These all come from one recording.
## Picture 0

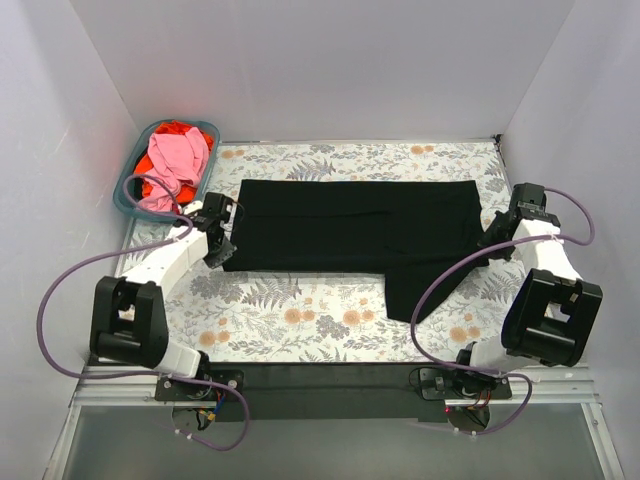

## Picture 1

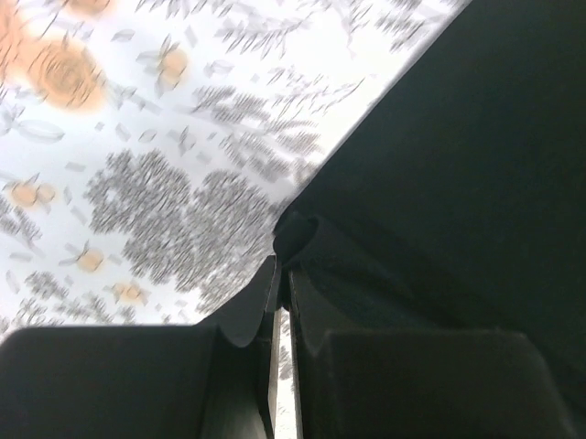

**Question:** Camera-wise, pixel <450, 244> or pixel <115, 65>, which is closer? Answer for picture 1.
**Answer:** Pixel <115, 65>

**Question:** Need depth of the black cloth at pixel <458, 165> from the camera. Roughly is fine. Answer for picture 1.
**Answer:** 183 mm

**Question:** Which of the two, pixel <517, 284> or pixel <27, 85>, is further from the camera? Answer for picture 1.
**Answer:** Pixel <517, 284>

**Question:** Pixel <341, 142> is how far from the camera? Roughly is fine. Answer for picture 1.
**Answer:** 181 mm

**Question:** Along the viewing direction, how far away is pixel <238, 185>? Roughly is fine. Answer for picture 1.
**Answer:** 188 mm

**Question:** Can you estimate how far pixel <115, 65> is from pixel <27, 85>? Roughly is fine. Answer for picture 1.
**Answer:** 44 mm

